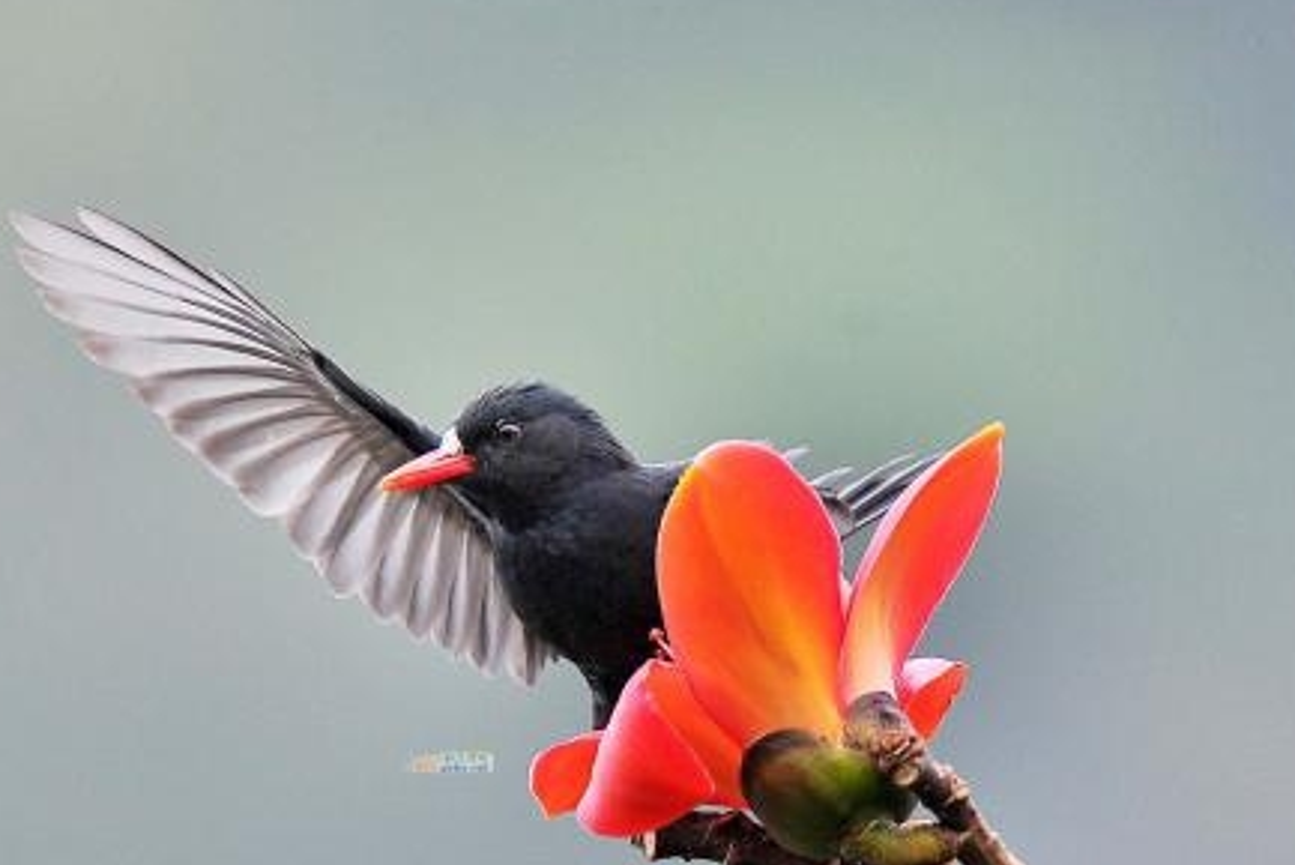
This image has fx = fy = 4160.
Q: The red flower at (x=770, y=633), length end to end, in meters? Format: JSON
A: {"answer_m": 0.117}
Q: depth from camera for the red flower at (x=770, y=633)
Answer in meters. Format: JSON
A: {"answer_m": 0.813}
